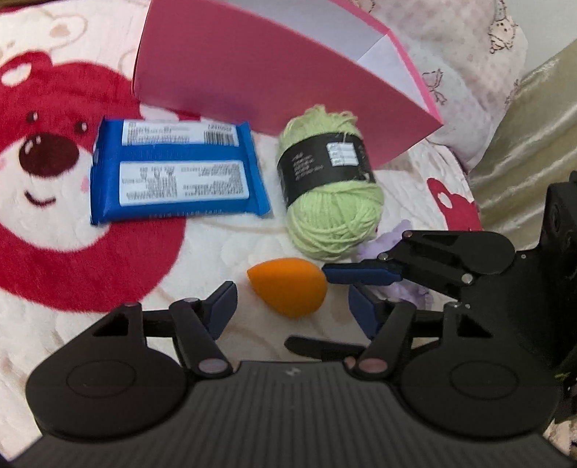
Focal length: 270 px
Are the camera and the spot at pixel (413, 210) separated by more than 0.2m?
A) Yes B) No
A
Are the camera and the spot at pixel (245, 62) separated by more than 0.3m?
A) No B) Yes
A
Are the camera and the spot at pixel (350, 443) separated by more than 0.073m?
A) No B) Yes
A
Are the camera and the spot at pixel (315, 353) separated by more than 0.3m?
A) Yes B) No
B
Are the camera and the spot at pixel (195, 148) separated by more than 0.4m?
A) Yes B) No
B
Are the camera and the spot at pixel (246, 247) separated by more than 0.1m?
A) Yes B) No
A
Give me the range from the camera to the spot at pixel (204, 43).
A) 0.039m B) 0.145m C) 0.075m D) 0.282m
B
